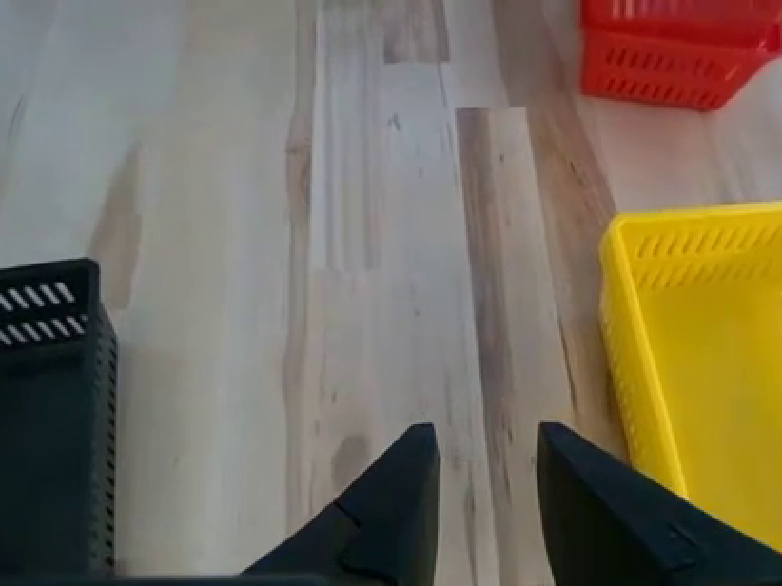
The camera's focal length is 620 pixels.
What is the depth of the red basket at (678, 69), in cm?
34.6
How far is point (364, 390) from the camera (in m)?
0.30
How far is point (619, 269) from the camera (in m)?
0.26
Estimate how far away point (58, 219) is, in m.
0.34
